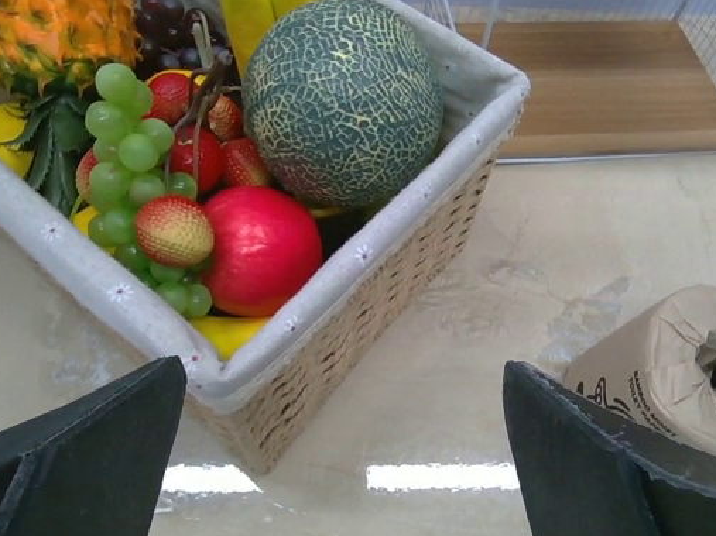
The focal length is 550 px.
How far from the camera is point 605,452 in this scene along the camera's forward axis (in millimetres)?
86

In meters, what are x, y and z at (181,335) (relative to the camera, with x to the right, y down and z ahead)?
(-0.073, 0.028, 0.228)

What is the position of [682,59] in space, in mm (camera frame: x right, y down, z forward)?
(351, -225, 587)

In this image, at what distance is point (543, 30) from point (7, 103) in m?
0.52

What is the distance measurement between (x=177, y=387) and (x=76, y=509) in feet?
0.17

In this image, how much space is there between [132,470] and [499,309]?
36.3cm

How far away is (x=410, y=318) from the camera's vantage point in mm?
434

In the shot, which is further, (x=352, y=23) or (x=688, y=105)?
(x=688, y=105)

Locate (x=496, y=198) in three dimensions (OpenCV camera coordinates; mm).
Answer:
(125, -63, 498)

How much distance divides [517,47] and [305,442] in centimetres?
46.1

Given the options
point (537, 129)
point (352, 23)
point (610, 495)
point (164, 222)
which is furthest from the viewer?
point (537, 129)

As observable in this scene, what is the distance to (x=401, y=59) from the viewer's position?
287 mm

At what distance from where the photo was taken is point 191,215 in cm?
26.9

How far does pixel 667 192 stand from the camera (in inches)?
19.98

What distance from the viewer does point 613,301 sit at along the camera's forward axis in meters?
0.45

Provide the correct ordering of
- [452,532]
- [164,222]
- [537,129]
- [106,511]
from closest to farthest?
[106,511] → [164,222] → [452,532] → [537,129]

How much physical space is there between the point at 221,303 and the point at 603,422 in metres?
0.25

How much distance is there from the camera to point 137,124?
282 millimetres

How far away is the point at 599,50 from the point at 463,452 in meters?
0.46

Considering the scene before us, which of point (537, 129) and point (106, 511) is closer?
point (106, 511)

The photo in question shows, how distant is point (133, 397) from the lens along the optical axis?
0.12 meters

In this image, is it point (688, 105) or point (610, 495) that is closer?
point (610, 495)

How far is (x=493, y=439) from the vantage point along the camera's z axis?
38.8 cm
